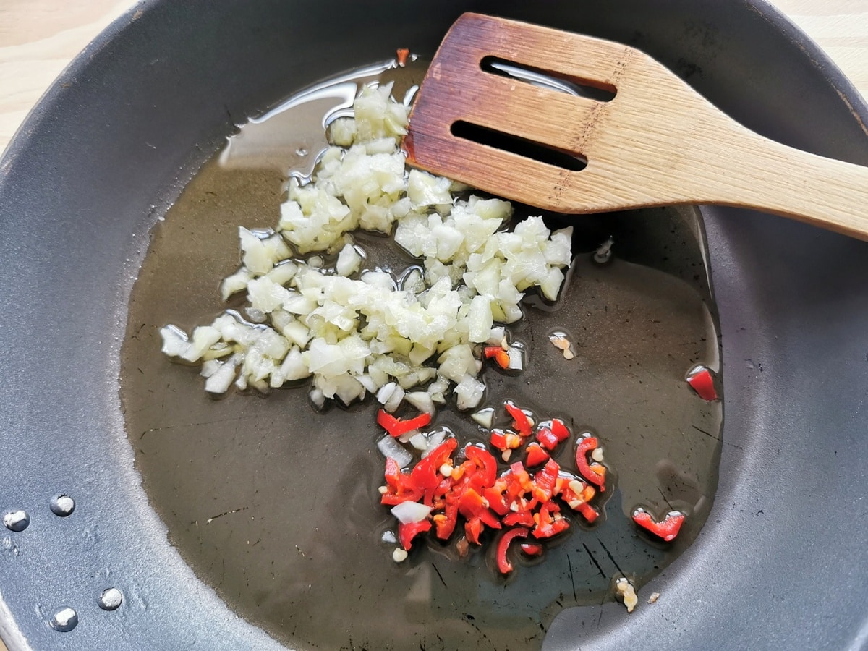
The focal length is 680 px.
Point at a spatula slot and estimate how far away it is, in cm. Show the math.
Location: (548, 79)
Endpoints: (479, 62), (615, 95)
Span in pixels = sqrt((615 - 479)^2 + (95 - 62)^2) = 140 px
Actual span: about 5.4 cm
Distance from the camera = focal length * actual span / span in pixels = 680 * 5.4 / 140 = 26.2 cm
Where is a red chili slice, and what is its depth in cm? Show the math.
Location: (401, 422)
Endpoints: (377, 422), (430, 421)
Span in pixels = sqrt((430 - 377)^2 + (422 - 421)^2) = 53 px
Actual span: about 1.8 cm
Distance from the camera = focal length * actual span / span in pixels = 680 * 1.8 / 53 = 23.1 cm
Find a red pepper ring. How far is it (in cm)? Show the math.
Location: (586, 467)
Endpoints: (581, 438), (600, 492)
Span in pixels = sqrt((600 - 581)^2 + (492 - 438)^2) = 57 px
Actual span: about 1.9 cm
Distance from the camera = focal length * actual span / span in pixels = 680 * 1.9 / 57 = 22.7 cm
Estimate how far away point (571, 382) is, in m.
0.24
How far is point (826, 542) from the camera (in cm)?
21.2
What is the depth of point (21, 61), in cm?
25.9
